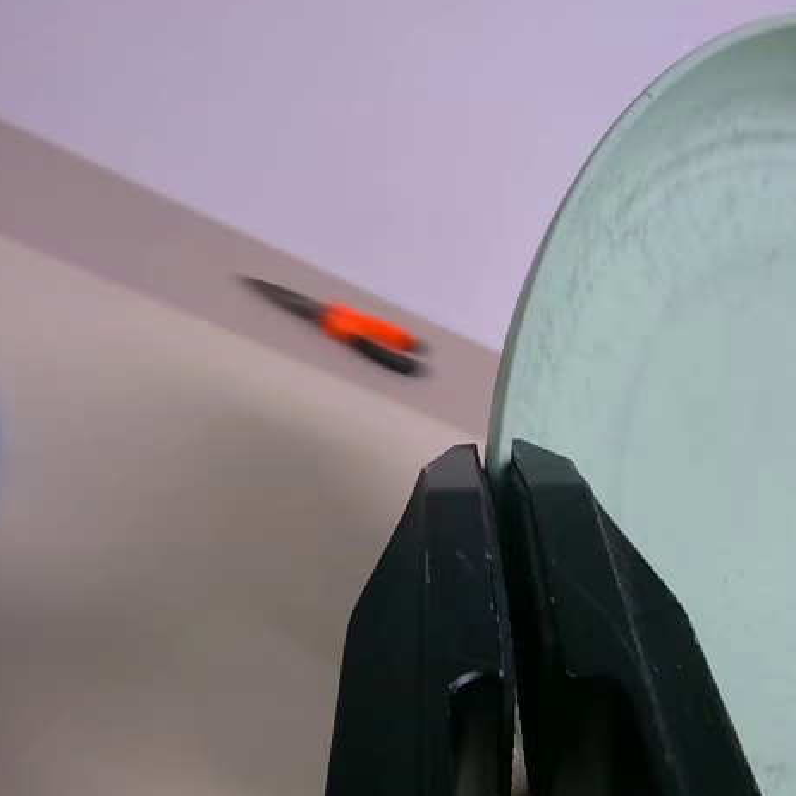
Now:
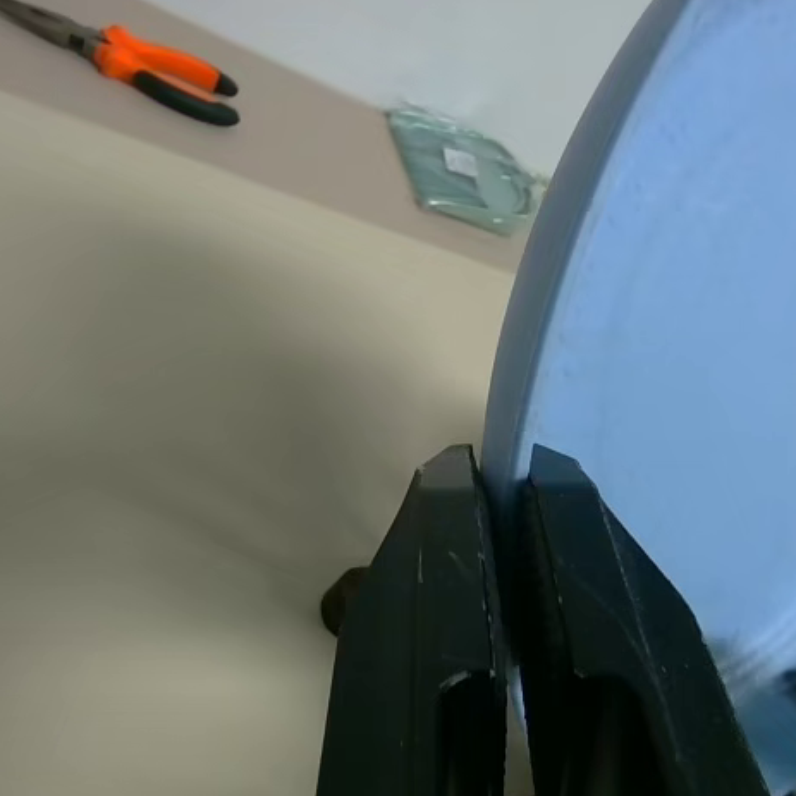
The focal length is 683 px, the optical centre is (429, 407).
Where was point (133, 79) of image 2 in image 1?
[350, 340]
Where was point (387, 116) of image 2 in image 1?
hidden
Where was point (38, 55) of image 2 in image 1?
[286, 321]
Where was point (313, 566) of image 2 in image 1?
hidden
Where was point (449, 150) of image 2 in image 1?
hidden
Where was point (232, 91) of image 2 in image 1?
[423, 352]
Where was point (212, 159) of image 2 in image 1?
[406, 401]
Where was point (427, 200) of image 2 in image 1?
hidden
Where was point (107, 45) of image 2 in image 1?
[335, 315]
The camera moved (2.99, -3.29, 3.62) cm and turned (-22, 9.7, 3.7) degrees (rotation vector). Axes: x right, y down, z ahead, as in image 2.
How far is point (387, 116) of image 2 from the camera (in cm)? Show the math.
Same point in image 1: hidden, so can't triangulate
Depth by eye ≈ 62.0 cm
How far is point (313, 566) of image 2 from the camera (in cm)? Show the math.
Same point in image 1: hidden, so can't triangulate
Depth by eye ≈ 27.7 cm
